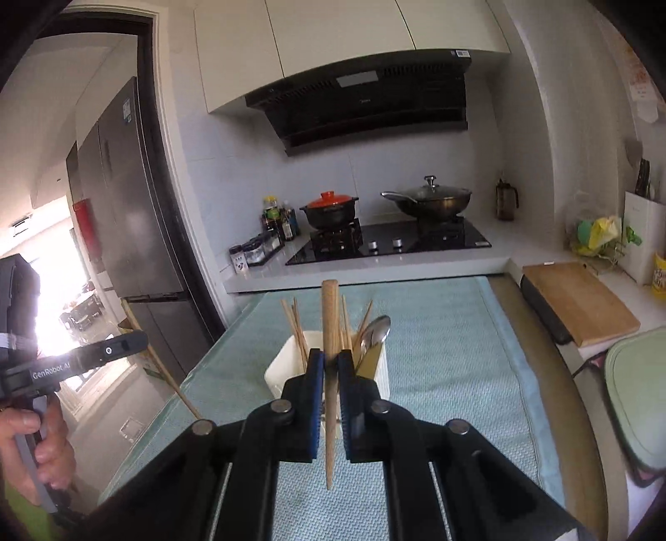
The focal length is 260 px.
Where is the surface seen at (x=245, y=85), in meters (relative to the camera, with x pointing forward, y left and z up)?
(0.752, 0.336, 0.820)

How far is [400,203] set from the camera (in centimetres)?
91.3

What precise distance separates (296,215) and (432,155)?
794mm

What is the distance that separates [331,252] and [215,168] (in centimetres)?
62.4

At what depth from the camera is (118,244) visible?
1.032 metres

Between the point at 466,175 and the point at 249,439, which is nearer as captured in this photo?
the point at 249,439

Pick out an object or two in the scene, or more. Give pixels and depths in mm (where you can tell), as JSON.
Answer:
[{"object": "knife block", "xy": [642, 232]}, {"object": "wooden cutting board", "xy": [578, 300]}, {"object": "fridge", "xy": [124, 207], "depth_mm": 893}, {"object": "spoon", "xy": [376, 328], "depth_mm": 386}]

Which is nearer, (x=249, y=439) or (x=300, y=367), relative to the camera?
(x=249, y=439)

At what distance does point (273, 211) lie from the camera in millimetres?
1254

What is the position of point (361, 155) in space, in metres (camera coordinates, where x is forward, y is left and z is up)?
(1.152, -0.161, 0.662)

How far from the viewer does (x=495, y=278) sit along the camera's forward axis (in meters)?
0.669

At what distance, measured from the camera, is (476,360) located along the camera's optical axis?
0.433m

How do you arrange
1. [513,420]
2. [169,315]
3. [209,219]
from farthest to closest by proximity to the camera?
[169,315] > [209,219] > [513,420]

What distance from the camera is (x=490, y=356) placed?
428 millimetres

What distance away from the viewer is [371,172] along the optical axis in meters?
1.179

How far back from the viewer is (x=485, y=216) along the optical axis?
106.7 cm

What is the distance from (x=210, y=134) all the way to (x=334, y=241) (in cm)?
73.4

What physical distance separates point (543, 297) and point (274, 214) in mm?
1201
